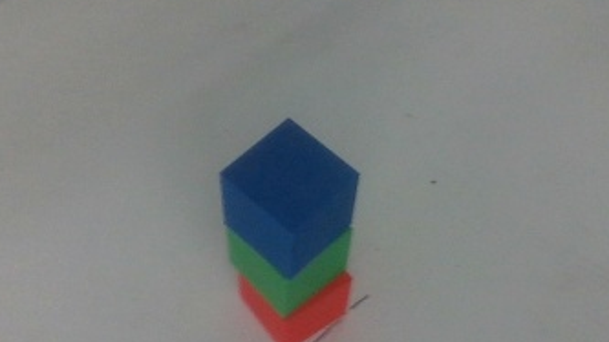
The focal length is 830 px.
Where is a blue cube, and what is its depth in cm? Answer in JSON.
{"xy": [288, 183], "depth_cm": 39.8}
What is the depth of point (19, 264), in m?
0.549
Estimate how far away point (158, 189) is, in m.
0.582
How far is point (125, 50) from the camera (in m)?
0.649
